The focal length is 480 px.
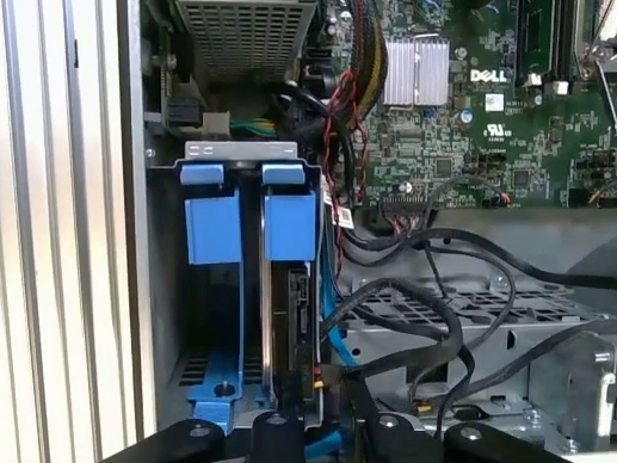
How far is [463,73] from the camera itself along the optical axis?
13.22 inches

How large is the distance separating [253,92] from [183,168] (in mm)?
149

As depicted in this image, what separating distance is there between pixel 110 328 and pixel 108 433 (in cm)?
8.0

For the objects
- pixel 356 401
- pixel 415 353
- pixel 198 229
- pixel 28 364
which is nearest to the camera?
pixel 356 401

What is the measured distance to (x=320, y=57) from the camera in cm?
31.3

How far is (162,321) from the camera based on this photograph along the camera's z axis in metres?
0.220

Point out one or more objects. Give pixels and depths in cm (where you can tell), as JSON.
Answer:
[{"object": "disk", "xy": [292, 318], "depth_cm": 19.9}, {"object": "thin blue wire", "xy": [334, 340]}]

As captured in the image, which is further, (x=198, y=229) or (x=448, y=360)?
(x=448, y=360)

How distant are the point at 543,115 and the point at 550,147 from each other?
2.4cm

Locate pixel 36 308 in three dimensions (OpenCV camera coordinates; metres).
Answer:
(-0.194, 0.055, 0.323)

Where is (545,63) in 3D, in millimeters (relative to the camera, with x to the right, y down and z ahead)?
(153, -108, 315)

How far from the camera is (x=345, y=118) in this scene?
27.1 cm

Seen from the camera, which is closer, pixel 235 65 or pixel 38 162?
pixel 235 65

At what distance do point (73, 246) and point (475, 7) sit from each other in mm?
312

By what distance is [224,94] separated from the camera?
310 mm

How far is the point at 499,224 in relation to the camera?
36.3 cm

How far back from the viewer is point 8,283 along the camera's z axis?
0.319 meters

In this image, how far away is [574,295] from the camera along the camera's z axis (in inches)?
12.57
